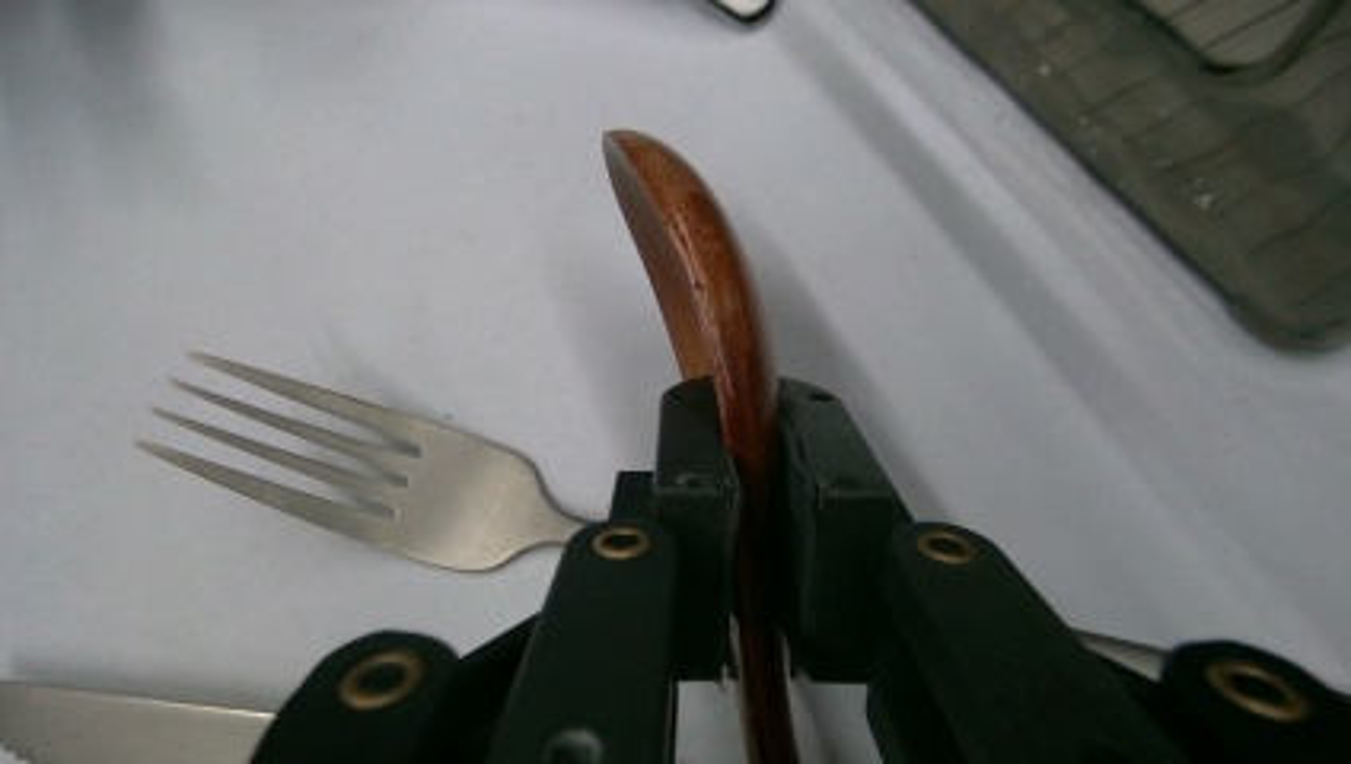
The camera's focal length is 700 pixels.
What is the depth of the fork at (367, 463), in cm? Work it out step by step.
Actual size ~ 2.3 cm
Edge pixels: (344, 532), (386, 408)
Apparent size = sqrt((386 - 344)**2 + (532 - 408)**2) = 131 px
Distance from the camera = focal length * actual size / apparent size = 700 * 2.3 / 131 = 12.3 cm
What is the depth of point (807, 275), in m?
0.131
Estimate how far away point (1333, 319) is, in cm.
10.3
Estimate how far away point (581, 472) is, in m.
0.121
